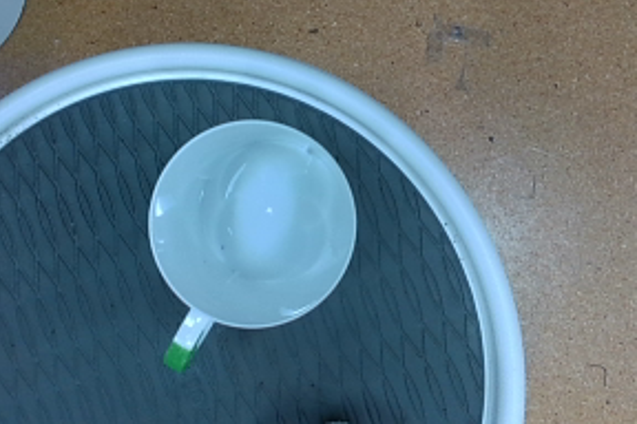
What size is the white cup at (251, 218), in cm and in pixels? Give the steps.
Physical size ≈ 7.1 cm
Endpoints: (239, 121), (266, 325)
Size in the image = √((266 − 239)² + (325 − 121)²) = 206 px
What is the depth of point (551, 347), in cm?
47.6
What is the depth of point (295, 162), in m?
0.298
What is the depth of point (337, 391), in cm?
31.1
